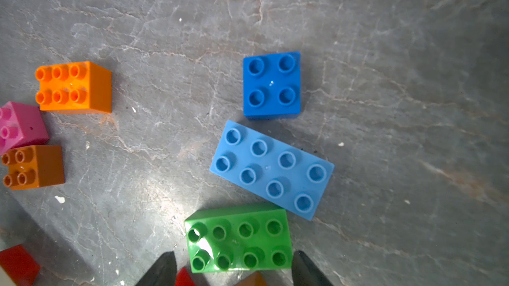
- If the robot picked up the pink brick at pixel (16, 126), which horizontal direction would it need to carry it to reach the green oblong brick at pixel (240, 239)? Return JSON.
- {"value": "right"}
- Say the gripper slides left. Does it end up farther from the dark blue square brick at pixel (272, 83)? Return JSON.
- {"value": true}
- Which way across the photo must the light blue oblong brick at pixel (272, 169) be dragged so that it reaches the orange brick at pixel (74, 87)? Answer right or left. Return JSON.
- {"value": "left"}
- Left or right: which lateral move takes the gripper toward the brown brick at pixel (34, 166)? Return JSON.
- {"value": "left"}
